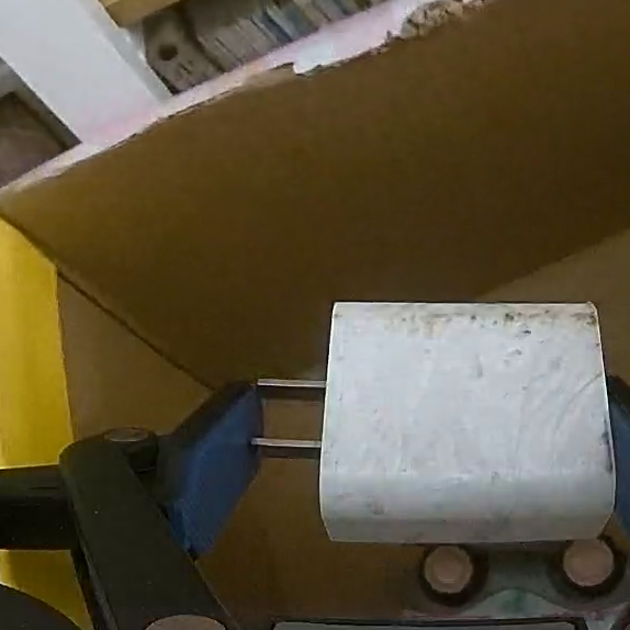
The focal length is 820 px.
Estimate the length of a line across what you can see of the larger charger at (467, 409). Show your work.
True size: about 4.2 cm
Edge pixels: (466, 544), (469, 304)
Size in pixels = sqrt((469 - 466)^2 + (544 - 304)^2) = 240 px
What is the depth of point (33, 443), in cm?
13.1
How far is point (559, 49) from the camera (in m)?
0.168
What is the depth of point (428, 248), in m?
0.211
